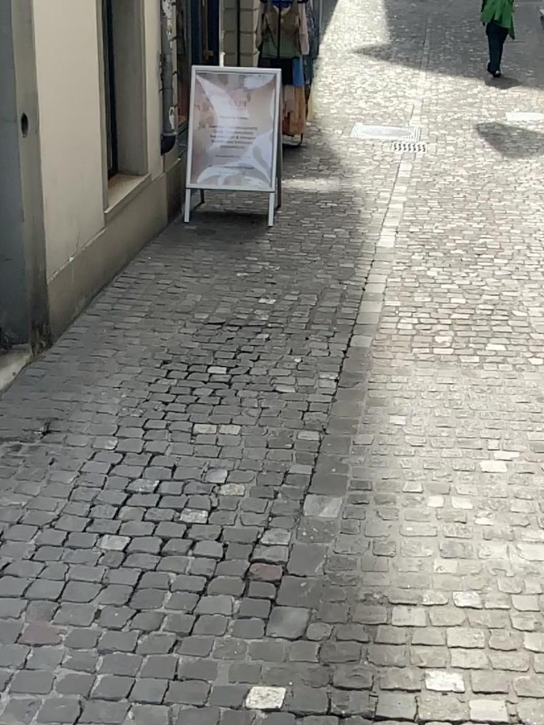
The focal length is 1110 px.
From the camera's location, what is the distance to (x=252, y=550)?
3486 mm

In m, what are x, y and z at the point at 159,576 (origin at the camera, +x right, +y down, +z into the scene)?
(-0.33, 0.63, 3.32)

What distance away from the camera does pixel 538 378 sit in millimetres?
4828

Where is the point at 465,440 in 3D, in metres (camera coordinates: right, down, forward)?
(0.75, 0.30, 4.26)

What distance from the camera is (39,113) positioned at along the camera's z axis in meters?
4.76

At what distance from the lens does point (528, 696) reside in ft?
9.02

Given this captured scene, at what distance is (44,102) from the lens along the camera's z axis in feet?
15.9

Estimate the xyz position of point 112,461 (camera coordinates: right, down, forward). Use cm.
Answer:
(-57, 36, 406)

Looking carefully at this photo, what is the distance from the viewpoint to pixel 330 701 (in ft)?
9.01

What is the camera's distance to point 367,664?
2895 mm

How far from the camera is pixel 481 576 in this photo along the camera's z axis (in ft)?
10.9

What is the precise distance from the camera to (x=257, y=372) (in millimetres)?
4953
